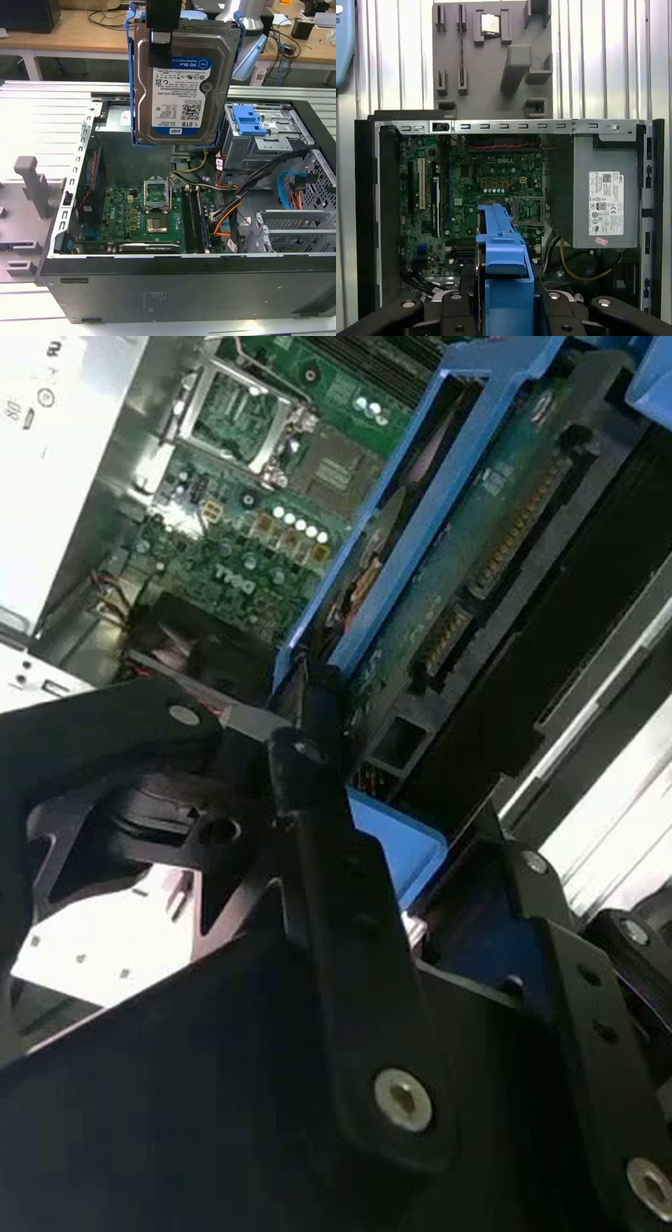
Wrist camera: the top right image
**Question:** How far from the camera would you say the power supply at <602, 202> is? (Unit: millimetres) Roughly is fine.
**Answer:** Around 346 mm.

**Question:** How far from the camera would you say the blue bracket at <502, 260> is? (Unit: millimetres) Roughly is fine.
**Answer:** Around 126 mm.

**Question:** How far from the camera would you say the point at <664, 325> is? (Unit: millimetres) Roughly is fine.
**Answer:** Around 98 mm.

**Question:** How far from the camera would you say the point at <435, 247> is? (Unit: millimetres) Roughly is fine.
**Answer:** Around 467 mm.

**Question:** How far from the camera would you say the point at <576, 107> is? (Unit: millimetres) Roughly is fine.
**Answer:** Around 506 mm.

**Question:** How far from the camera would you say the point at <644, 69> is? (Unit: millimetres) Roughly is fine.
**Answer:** Around 515 mm.

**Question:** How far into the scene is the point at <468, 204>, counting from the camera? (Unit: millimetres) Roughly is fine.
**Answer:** Around 472 mm.

